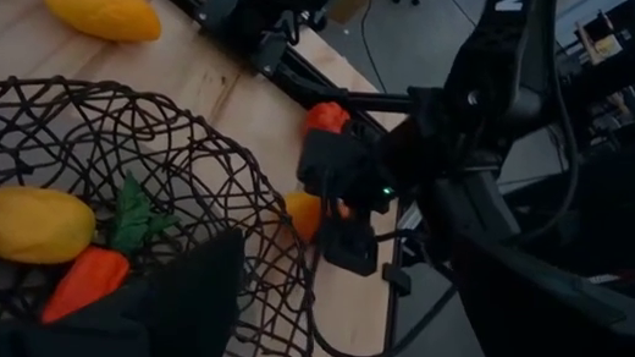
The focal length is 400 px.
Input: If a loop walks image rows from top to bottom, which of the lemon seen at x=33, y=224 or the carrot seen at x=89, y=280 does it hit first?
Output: the lemon
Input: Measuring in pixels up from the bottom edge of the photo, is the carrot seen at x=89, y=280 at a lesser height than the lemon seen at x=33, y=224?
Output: yes
